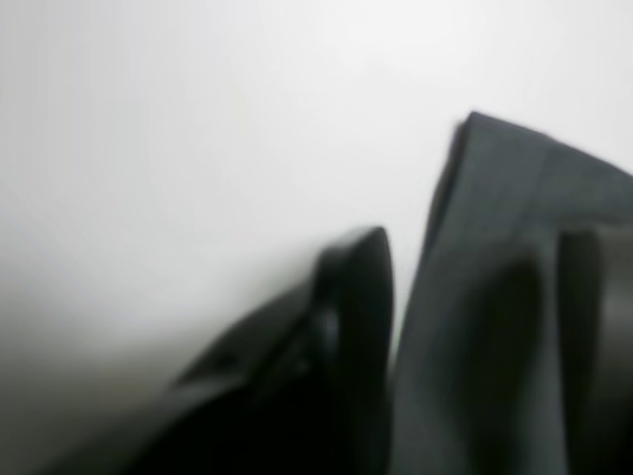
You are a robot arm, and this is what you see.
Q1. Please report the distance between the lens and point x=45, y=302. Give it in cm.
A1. From the lens, point x=45, y=302 is about 13.5 centimetres away.

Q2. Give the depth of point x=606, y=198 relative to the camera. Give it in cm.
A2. Relative to the camera, point x=606, y=198 sits at a depth of 12.9 centimetres.

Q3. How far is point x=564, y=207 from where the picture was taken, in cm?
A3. In this image, the depth of point x=564, y=207 is roughly 12.8 centimetres.

